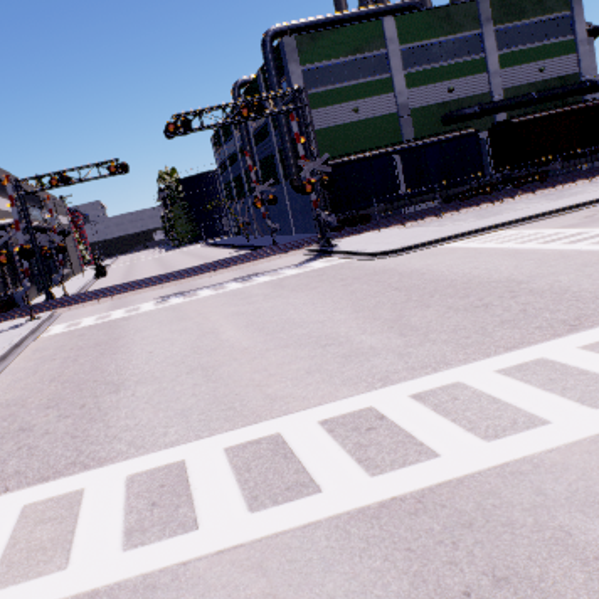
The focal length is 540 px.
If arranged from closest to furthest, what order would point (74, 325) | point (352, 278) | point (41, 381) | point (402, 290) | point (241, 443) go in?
point (241, 443)
point (41, 381)
point (402, 290)
point (352, 278)
point (74, 325)

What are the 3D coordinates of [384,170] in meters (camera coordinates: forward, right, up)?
(38.60, 5.57, 8.91)

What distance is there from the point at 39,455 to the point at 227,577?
206 inches

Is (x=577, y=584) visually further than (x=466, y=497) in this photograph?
No

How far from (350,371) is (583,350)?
3.50 m

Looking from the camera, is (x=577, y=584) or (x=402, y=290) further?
(x=402, y=290)

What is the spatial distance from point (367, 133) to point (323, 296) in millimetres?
29133

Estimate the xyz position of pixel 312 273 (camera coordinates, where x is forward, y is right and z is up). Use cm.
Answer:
(2372, 39, 114)

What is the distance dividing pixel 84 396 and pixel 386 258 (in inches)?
594

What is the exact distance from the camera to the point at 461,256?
65.1 ft

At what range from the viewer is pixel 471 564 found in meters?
4.57

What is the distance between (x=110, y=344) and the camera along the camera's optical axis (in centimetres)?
1704

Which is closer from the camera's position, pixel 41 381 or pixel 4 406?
pixel 4 406

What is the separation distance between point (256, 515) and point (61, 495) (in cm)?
302

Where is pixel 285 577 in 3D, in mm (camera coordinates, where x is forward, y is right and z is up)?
(4698, -151, -2415)

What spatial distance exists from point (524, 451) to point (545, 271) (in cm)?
964

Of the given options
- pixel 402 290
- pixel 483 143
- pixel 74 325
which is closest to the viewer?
pixel 402 290

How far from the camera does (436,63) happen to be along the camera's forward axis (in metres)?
44.4

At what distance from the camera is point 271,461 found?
22.6ft

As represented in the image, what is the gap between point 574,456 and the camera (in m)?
5.94

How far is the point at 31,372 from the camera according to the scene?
15.1m

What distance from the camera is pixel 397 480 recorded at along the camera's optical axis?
19.7ft

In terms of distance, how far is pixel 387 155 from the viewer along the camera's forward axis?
38.5 metres
